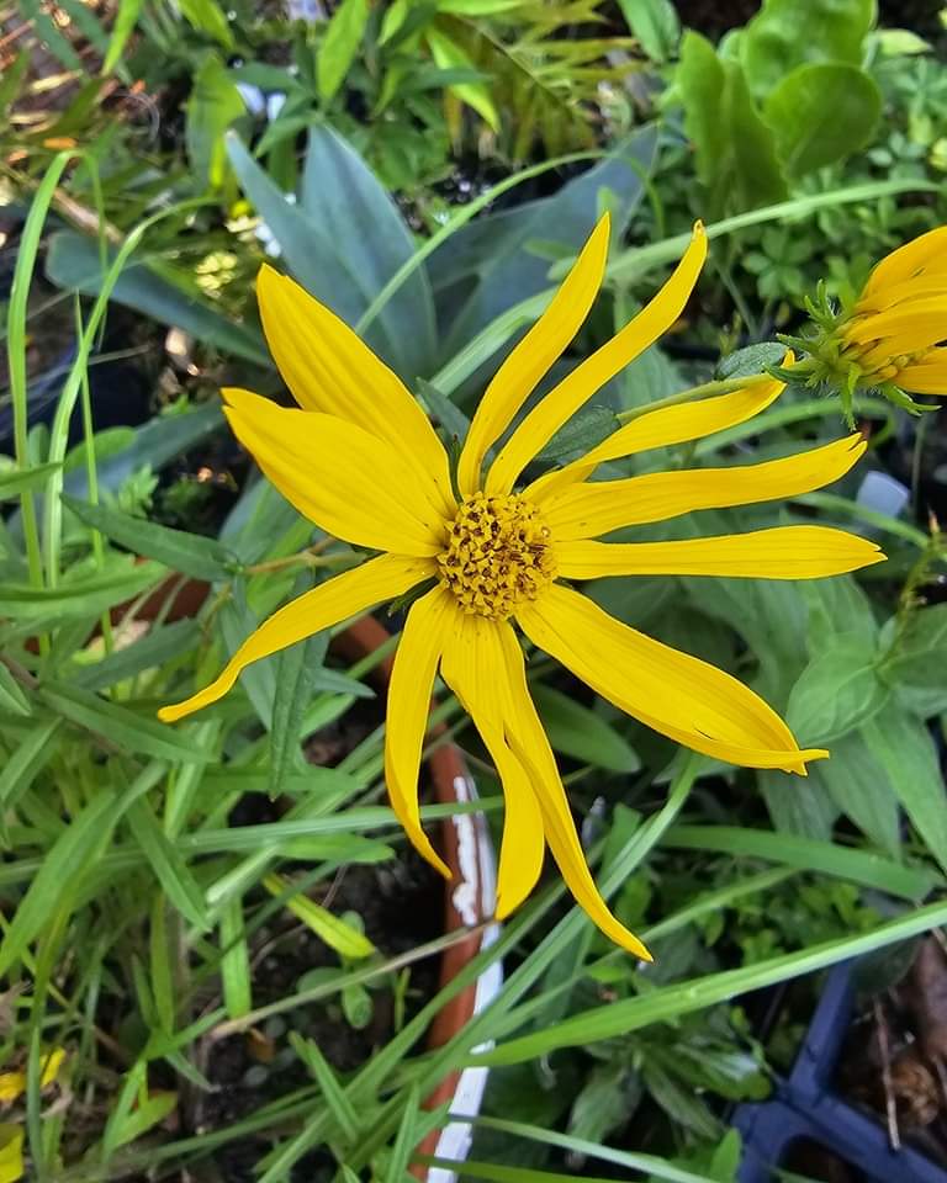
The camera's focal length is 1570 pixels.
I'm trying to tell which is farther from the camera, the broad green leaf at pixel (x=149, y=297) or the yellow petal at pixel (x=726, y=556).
The broad green leaf.
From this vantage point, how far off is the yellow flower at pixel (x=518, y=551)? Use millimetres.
173 millimetres.
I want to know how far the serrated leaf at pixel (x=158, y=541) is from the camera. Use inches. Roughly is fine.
7 inches.
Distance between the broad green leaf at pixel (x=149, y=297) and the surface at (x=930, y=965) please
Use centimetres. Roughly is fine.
18 centimetres.
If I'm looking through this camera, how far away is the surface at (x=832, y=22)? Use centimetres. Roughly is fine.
29 centimetres.
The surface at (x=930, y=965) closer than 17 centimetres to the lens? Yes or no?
No.
